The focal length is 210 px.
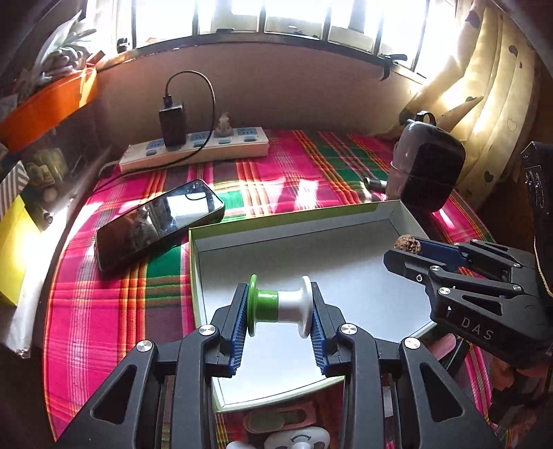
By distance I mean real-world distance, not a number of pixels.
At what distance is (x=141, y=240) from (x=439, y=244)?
0.279m

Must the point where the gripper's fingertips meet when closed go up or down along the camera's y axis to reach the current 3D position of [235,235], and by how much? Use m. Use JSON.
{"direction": "up", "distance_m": 0.034}

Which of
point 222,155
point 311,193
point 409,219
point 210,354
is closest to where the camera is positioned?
point 210,354

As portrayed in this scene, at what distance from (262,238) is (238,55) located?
0.385m

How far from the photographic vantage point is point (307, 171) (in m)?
0.314

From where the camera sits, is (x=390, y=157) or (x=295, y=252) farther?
(x=390, y=157)

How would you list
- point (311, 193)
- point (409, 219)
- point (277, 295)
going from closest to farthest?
point (277, 295) → point (409, 219) → point (311, 193)

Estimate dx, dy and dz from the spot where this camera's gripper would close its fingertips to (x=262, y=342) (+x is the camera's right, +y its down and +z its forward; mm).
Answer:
(-11, 49, 20)

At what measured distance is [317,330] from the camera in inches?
3.15

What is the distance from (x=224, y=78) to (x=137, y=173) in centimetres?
26.1

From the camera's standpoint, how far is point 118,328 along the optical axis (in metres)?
0.138

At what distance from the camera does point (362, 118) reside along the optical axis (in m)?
0.452

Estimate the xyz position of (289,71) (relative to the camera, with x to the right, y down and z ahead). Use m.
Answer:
(0.027, -0.347, 0.354)

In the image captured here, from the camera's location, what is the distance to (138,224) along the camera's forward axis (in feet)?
0.667

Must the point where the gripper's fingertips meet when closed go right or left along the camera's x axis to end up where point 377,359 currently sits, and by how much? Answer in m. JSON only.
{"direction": "right", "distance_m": 0.035}

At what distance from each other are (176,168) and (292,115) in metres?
0.292

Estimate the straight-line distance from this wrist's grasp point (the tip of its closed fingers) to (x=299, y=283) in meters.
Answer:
0.062

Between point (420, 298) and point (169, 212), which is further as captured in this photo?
point (169, 212)

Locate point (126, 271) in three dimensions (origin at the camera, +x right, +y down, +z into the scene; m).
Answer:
(-0.152, 0.037, 0.175)

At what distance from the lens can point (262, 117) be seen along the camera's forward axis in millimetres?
426

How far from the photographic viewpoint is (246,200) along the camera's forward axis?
254mm

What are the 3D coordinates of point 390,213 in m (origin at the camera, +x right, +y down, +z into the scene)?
(0.146, -0.028, 0.243)

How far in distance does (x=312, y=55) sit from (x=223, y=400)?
558 mm

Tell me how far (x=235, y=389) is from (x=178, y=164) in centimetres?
31.1

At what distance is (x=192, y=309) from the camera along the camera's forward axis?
16.3 centimetres

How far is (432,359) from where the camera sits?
5.1 centimetres

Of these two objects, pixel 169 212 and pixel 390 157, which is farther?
pixel 390 157
